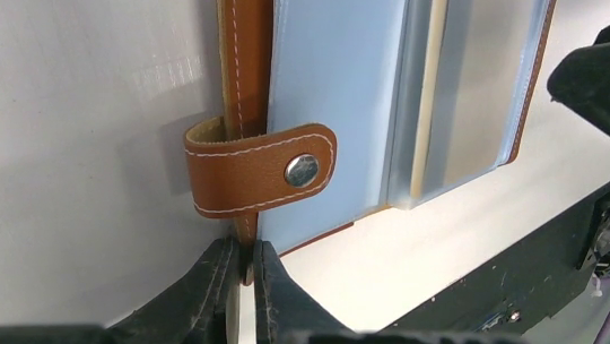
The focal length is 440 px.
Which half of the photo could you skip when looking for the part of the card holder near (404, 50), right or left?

left

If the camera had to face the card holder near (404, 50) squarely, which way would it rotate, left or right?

right

